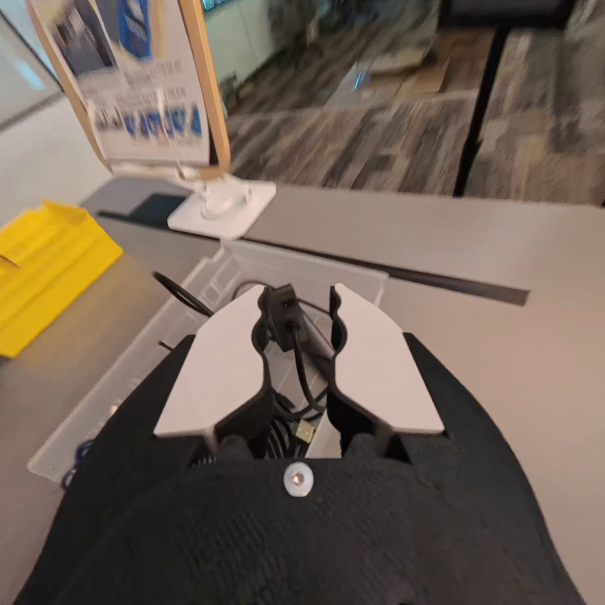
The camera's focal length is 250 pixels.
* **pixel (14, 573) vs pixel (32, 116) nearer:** pixel (14, 573)
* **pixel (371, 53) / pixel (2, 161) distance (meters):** 3.90
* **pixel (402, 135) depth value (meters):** 1.88
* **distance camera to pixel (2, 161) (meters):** 2.02
